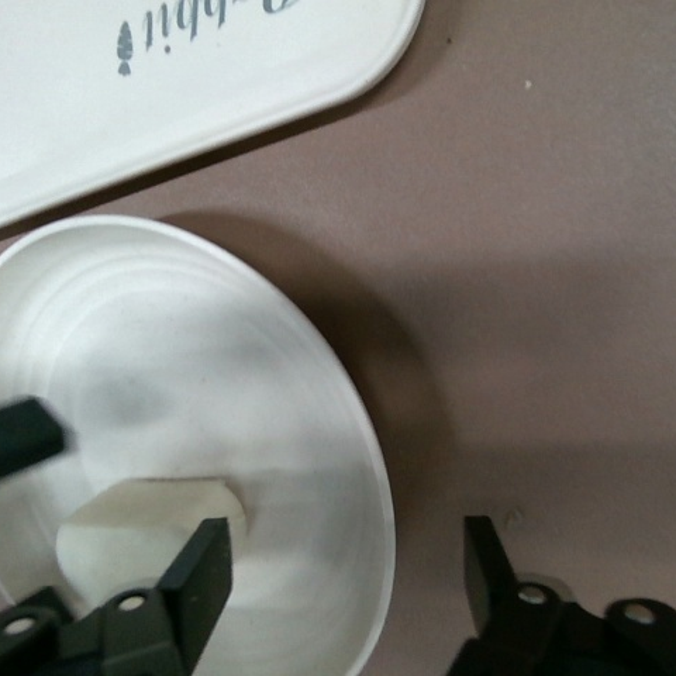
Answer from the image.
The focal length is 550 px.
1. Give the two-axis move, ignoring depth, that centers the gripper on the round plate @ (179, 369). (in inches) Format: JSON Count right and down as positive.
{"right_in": -2.6, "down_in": -1.7}
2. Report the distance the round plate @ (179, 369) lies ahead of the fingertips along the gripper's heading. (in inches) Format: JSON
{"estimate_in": 2.0}
